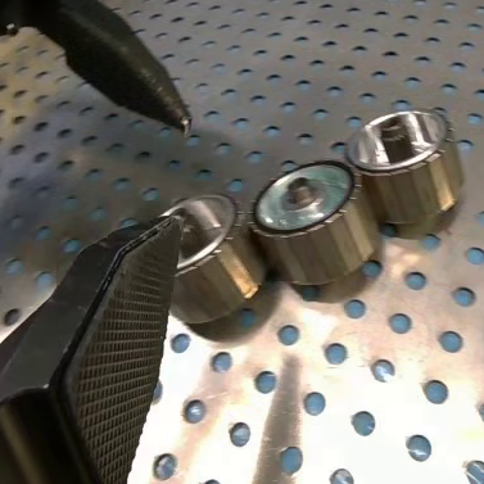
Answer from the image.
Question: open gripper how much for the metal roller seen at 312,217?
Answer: About 1.3 inches, judging by the image.

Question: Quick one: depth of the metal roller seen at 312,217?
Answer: Close to 5.8 inches.

